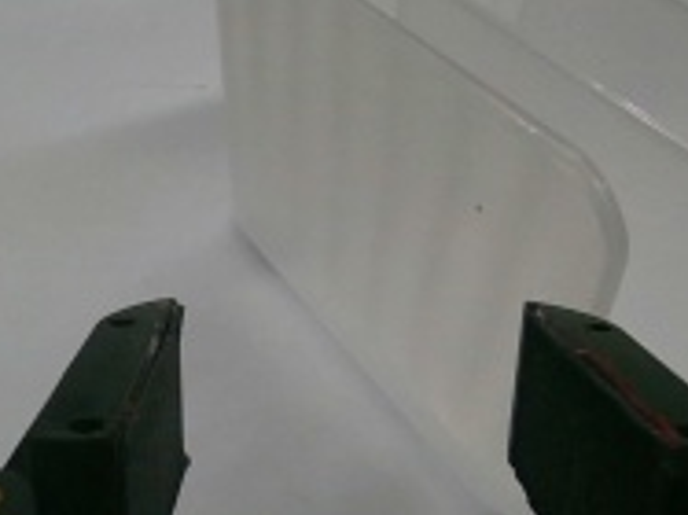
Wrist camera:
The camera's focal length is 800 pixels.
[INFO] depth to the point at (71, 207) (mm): 219
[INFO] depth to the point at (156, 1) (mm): 311
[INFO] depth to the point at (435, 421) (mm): 172
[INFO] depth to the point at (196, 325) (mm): 194
